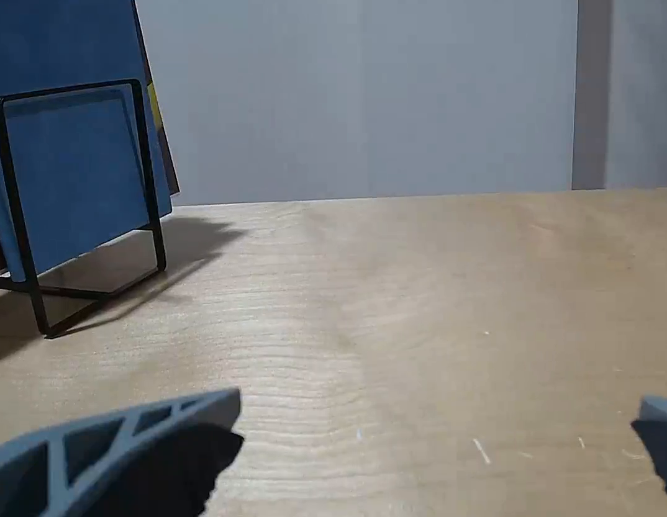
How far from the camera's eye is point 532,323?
33.8cm

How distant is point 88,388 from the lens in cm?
31.7

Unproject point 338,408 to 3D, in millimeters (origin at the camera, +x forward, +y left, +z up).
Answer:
(282, -1, -69)

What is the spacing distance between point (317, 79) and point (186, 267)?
3.880 feet

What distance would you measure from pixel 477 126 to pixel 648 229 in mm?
965

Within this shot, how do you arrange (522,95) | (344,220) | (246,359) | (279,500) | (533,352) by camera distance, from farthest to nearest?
(522,95)
(344,220)
(246,359)
(533,352)
(279,500)

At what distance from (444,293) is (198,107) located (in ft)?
4.457

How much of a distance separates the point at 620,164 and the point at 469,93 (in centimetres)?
54.7

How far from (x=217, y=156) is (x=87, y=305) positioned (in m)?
1.280

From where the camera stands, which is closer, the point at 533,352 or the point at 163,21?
the point at 533,352

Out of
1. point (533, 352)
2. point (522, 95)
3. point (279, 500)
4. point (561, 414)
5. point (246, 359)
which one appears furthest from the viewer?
point (522, 95)

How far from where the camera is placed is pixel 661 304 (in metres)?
0.343

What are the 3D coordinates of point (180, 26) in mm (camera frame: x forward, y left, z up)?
(1545, 399, 585)

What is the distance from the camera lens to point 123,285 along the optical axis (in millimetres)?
439

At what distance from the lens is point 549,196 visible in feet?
1.933

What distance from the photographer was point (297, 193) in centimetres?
166.4

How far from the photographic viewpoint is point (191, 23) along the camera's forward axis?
5.052ft

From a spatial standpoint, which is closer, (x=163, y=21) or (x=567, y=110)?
(x=567, y=110)

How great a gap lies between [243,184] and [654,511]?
154.3cm

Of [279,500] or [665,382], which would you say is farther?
[665,382]

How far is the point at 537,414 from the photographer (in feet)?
0.847

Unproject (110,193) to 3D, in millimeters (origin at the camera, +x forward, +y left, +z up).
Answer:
(416, 149, 42)

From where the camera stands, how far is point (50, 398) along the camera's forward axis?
310 millimetres
